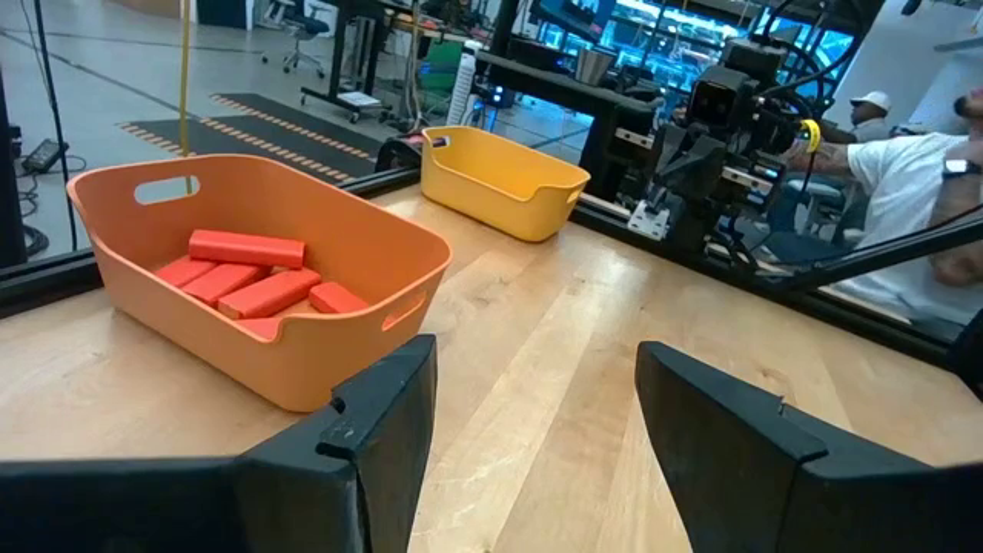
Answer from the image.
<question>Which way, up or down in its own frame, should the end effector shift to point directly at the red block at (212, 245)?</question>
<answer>down</answer>
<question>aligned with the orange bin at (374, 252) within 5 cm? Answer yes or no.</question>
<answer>no</answer>
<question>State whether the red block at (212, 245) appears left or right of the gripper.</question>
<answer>left</answer>
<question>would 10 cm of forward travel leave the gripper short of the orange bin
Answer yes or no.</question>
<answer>yes</answer>
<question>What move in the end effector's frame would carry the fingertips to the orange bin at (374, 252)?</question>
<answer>10.2 cm to the left, 5.2 cm down, 26.1 cm forward</answer>
